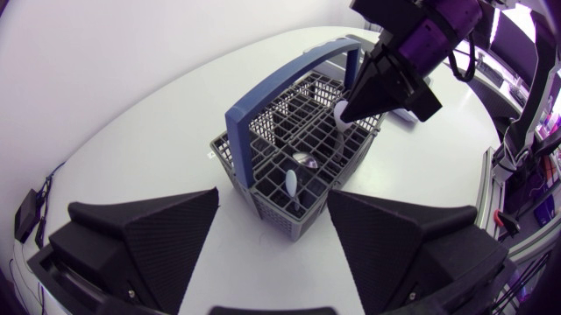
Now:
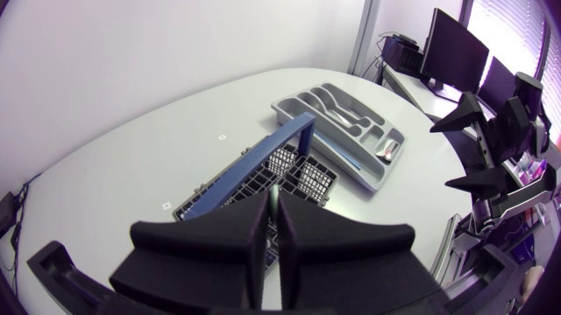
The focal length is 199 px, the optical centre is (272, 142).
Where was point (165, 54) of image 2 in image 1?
[188, 20]
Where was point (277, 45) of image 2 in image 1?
[294, 6]
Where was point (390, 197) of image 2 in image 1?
[429, 129]
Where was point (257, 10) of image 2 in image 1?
out of view
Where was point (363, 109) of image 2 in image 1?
hidden
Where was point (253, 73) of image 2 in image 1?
[275, 33]
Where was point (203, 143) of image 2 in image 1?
[241, 93]
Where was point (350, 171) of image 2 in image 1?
hidden
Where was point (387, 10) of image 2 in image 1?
out of view
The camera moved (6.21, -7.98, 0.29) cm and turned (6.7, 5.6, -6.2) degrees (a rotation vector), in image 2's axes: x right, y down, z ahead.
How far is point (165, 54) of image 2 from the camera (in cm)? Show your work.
Same point in image 1: (188, 20)
Lens distortion: too large to triangulate
Estimated depth ≈ 51.4 cm
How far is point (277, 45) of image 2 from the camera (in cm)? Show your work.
Same point in image 1: (294, 6)
Lens distortion: too large to triangulate
Estimated depth ≈ 80.3 cm
